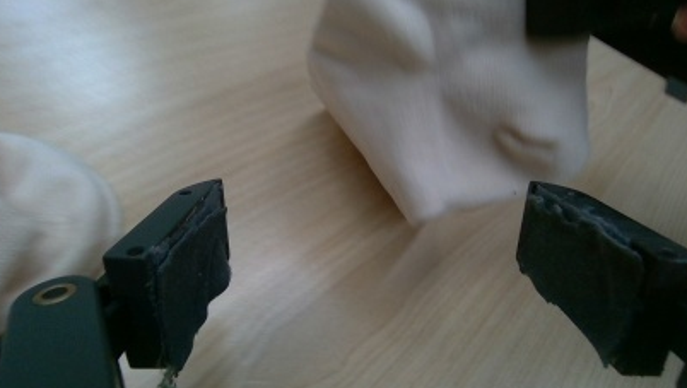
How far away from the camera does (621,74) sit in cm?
36.7

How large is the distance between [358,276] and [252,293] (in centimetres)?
4.1

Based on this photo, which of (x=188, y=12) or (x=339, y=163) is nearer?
(x=339, y=163)

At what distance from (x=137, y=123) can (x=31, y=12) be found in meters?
0.10

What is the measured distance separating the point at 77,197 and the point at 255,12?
176mm

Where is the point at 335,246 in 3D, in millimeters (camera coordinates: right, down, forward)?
(-3, 21, 150)

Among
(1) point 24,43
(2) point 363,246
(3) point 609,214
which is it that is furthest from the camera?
(1) point 24,43

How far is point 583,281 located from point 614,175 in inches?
8.23

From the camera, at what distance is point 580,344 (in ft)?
0.50

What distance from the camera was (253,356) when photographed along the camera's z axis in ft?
0.38

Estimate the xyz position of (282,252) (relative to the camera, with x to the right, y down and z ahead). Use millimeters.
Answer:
(-23, 22, 141)

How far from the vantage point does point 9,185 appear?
12.4 cm

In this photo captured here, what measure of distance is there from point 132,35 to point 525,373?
0.25m

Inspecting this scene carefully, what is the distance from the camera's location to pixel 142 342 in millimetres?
65

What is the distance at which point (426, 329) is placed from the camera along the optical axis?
13.8 cm

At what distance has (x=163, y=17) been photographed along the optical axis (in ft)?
0.71

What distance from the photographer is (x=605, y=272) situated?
71 millimetres

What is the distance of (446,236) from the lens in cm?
17.0

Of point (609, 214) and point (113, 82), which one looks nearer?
point (609, 214)

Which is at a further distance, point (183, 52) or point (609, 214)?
point (183, 52)

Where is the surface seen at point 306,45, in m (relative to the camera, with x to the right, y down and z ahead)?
(-0.024, -0.097, 0.241)

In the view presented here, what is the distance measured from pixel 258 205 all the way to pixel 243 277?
1.28 inches

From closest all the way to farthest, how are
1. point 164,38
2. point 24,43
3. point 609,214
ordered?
point 609,214, point 24,43, point 164,38
